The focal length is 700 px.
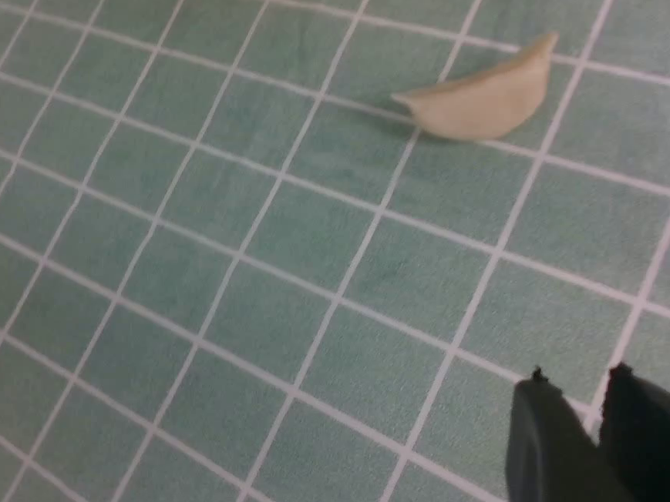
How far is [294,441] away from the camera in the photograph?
0.272 m

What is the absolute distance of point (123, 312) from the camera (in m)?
0.323

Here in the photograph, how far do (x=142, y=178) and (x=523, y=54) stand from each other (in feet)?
0.615

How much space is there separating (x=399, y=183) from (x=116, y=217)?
0.146 m

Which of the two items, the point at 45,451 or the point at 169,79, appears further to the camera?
the point at 169,79

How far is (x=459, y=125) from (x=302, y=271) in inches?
3.41

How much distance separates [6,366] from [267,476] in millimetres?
155

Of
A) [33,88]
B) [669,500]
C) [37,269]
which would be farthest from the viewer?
[33,88]

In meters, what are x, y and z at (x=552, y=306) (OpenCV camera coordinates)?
(0.078, 0.020, 0.254)

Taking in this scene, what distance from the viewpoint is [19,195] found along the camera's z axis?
1.228 ft

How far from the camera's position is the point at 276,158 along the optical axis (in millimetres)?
319

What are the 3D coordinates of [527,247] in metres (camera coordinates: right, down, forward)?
(0.072, -0.001, 0.265)

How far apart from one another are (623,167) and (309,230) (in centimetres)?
12.4

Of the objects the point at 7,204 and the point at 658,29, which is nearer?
the point at 658,29

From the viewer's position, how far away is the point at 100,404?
0.311 m

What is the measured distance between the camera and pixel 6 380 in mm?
335

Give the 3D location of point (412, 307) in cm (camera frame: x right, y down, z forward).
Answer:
(3.0, 2.2, 27.3)

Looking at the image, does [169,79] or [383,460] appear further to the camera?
[169,79]

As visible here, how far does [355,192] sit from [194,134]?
95 millimetres

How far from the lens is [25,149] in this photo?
0.385 metres

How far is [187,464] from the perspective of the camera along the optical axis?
28.6 centimetres

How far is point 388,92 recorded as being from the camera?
309 millimetres

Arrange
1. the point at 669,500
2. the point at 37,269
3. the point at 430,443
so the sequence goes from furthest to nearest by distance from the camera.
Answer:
the point at 37,269
the point at 430,443
the point at 669,500
